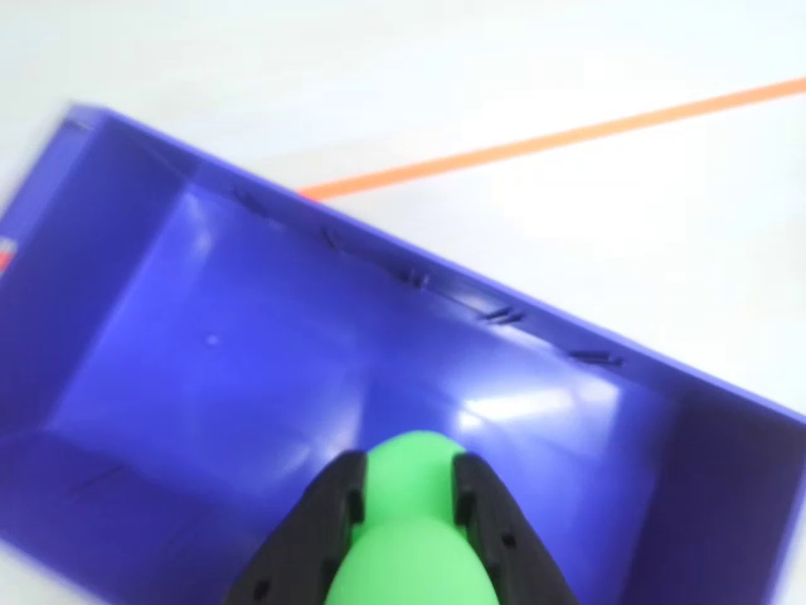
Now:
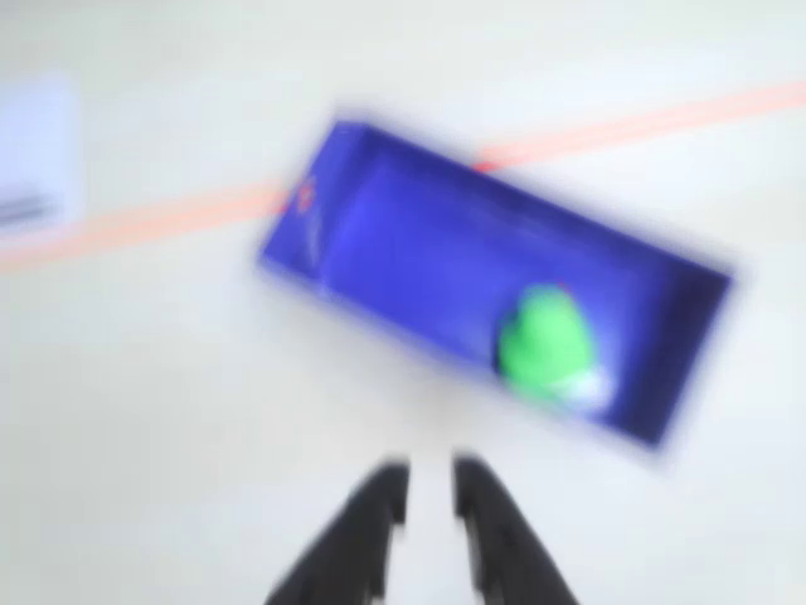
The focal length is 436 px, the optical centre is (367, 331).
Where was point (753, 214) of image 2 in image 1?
[774, 226]
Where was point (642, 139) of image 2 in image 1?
[628, 117]
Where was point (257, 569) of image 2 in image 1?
out of view
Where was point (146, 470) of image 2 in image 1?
out of view
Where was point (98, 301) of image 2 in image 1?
out of view
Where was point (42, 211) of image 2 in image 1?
out of view
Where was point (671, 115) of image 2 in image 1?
[663, 88]
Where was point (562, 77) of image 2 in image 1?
[520, 29]
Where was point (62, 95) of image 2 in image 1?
out of view
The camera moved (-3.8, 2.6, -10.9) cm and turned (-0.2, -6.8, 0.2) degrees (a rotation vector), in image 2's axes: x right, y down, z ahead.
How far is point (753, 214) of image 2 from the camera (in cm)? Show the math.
Same point in image 1: (774, 226)
Lens distortion: small
Without the rotation = (774, 226) rotated by (0.2, 6.8, -0.2) degrees = (884, 209)
Disparity in x = 884 - 753 = 131 px
Pixels from centre = 884 - 367 = 517 px
Depth = (focal length · move right - pixels from centre · move ahead) / disparity = (436 · (-3.8) - 517 · (-10.9)) / 131 = (-1656.8 - (-5635.3)) / 131 = 3978.5 / 131 = 30.4 cm
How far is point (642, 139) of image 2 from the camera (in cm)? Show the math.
Same point in image 1: (628, 117)
Lens distortion: small
Without the rotation = (628, 117) rotated by (0.2, 6.8, -0.2) degrees = (704, 96)
Disparity in x = 704 - 642 = 62 px
Pixels from centre = 704 - 367 = 337 px
Depth = (focal length · move right - pixels from centre · move ahead) / disparity = (436 · (-3.8) - 337 · (-10.9)) / 62 = (-1656.8 - (-3673.3)) / 62 = 2016.5 / 62 = 32.5 cm
